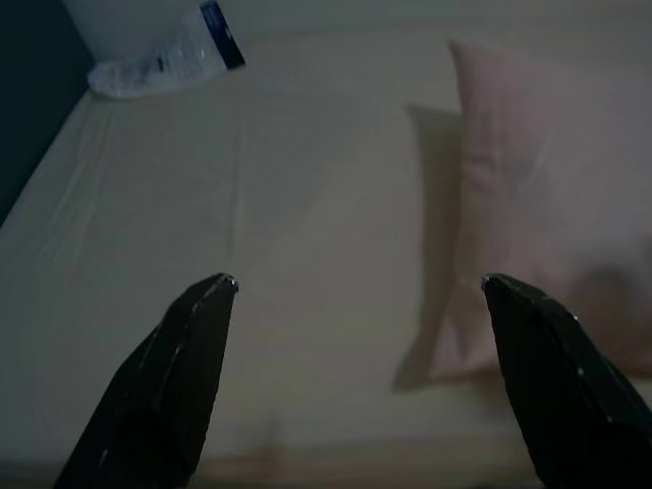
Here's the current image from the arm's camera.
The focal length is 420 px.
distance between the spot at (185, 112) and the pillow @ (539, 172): 661 mm
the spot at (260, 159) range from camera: 683 mm
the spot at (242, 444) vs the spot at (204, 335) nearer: The spot at (204, 335)
